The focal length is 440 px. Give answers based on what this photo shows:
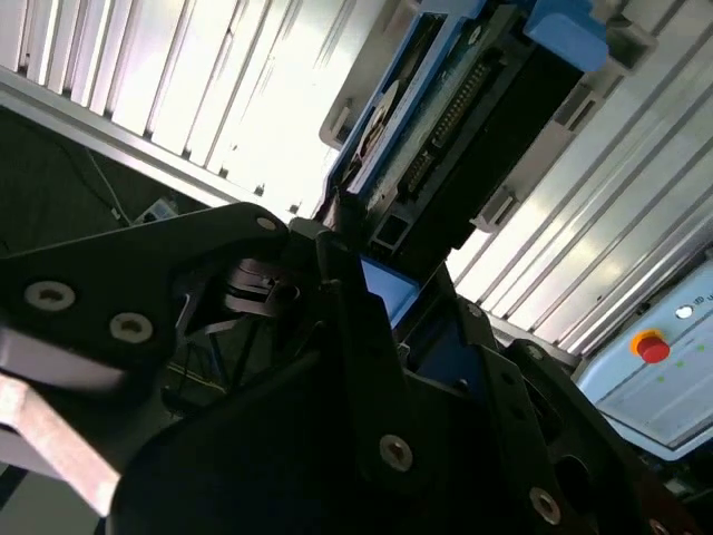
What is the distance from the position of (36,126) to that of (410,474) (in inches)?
61.72

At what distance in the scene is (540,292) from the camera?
0.51 metres

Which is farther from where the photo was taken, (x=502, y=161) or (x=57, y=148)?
(x=57, y=148)

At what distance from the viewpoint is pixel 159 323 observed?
6.9 cm

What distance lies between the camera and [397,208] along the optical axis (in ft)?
0.40

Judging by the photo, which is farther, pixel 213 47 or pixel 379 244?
pixel 213 47

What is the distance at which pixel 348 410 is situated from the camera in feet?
0.23

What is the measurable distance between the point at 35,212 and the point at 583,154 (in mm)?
1576

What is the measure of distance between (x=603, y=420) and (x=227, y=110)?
1.339 ft

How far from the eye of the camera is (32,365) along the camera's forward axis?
60 millimetres

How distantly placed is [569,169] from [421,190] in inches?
14.91

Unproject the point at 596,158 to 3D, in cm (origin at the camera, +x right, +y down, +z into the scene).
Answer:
(23.8, -10.5, 43.0)

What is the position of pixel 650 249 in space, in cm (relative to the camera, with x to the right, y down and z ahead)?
(32.2, -1.8, 47.7)

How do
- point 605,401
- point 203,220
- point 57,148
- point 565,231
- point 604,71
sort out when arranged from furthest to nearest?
point 57,148, point 605,401, point 565,231, point 604,71, point 203,220

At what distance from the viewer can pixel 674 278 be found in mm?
487

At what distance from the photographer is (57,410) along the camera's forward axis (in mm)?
60

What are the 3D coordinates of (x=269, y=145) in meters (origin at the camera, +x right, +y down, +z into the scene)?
(-0.084, -0.118, 0.434)

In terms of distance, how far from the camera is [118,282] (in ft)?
0.24

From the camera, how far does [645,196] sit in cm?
44.8

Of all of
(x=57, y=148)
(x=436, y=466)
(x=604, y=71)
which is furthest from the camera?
(x=57, y=148)

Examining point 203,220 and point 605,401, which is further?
point 605,401

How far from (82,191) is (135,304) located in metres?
1.53

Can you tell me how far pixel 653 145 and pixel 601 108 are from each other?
6.8 centimetres
